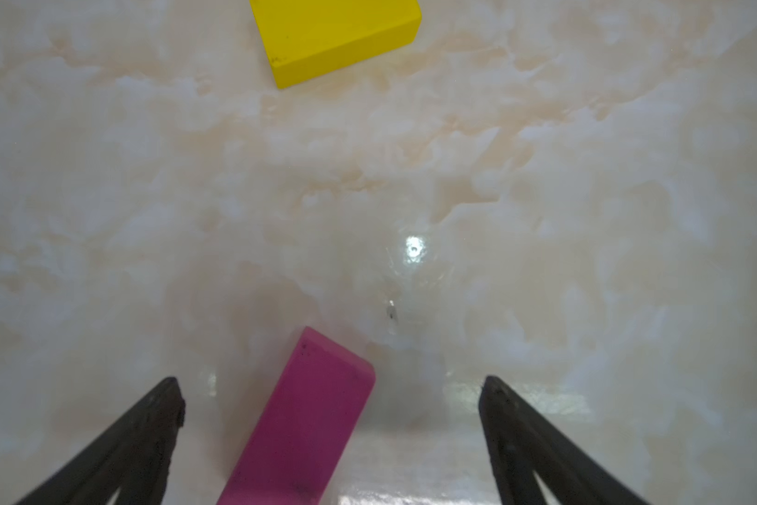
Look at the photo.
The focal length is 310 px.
Could you work out how far sideways the hand has to go to line up with the loose magenta brick at (306,423)?
left by 0.9 cm
How far vertically does the loose magenta brick at (306,423) sit from the gripper's forward line, in the gripper's own frame?
down by 1.3 cm
